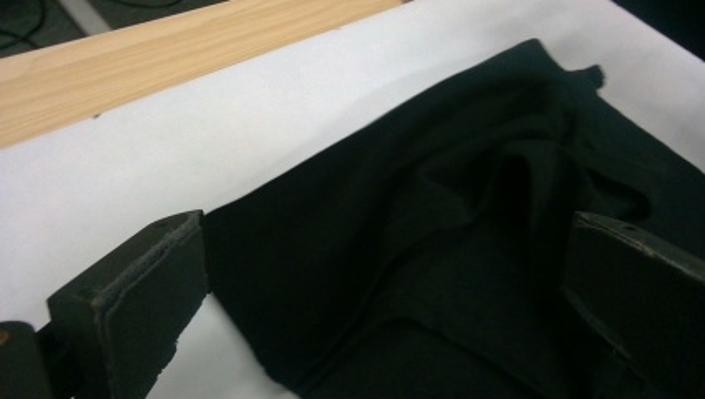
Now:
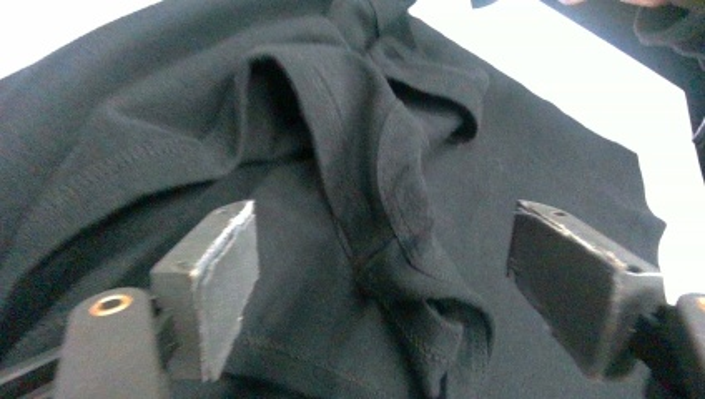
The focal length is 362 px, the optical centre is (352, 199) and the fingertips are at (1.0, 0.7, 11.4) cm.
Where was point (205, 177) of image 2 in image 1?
[461, 221]
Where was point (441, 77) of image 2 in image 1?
[625, 168]
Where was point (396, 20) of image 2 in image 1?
[590, 113]
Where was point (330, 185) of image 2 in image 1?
[532, 239]
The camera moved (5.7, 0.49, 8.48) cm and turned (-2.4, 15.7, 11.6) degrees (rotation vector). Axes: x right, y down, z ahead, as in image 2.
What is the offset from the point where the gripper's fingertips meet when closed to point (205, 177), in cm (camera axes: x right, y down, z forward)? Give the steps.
Match in image 1: (461, 221)
Lens distortion: small
Without the rotation = (461, 221) rotated by (2.4, -15.7, -11.6) degrees = (360, 194)
Shift in x = 360 - 205 = 155 px
Pixels from centre = 360 - 352 = 8 px
Depth = (focal length * move right - pixels from centre * move ahead) / shift = (362 * 5.7 - 8 * 8.48) / 155 = (2063.4 - 67.84) / 155 = 1995.56 / 155 = 12.9 cm
Right of the camera = (x - centre x) * depth / focal length = (205 - 352) * 12.9 / 362 = -5.2 cm
Down from the camera = (y - centre y) * depth / focal length = (177 - 199) * 12.9 / 362 = -0.8 cm
Offset = (right, down, depth) - fingertips = (-5.2, -0.8, 12.9) - (1.0, 0.7, 11.4) = (-6.2, -1.5, 1.5) cm
Would the fingertips close on that exact spot? no
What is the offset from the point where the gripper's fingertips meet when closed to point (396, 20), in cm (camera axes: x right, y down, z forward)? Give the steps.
Match in image 1: (590, 113)
Lens distortion: small
Without the rotation = (590, 113) rotated by (2.4, -15.7, -11.6) degrees = (449, 76)
Shift in y = 76 - 20 = 56 px
Pixels from centre = 76 - 199 = -123 px
Depth = (focal length * move down - pixels from centre * move ahead) / shift = (362 * 0.49 - (-123) * 8.48) / 56 = (177.38 - (-1043.04)) / 56 = 1220.42 / 56 = 21.8 cm
Right of the camera = (x - centre x) * depth / focal length = (396 - 352) * 21.8 / 362 = 2.6 cm
Down from the camera = (y - centre y) * depth / focal length = (20 - 199) * 21.8 / 362 = -10.8 cm
Offset = (right, down, depth) - fingertips = (2.6, -10.8, 21.8) - (1.0, 0.7, 11.4) = (1.6, -11.5, 10.4) cm
Would the fingertips close on that exact spot? no
